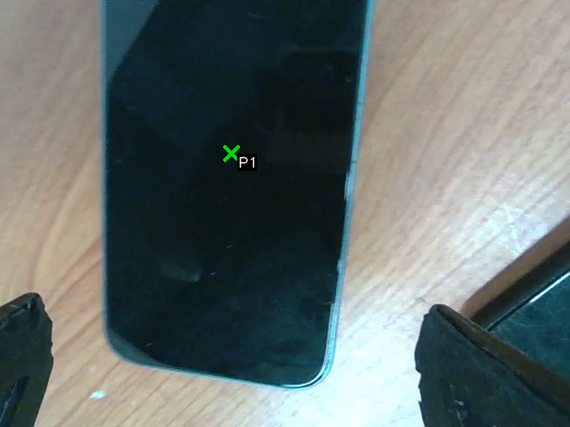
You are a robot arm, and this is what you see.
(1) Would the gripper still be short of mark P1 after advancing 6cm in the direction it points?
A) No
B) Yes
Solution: A
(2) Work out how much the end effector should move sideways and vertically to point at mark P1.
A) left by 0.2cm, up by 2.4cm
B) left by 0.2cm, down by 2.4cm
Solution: A
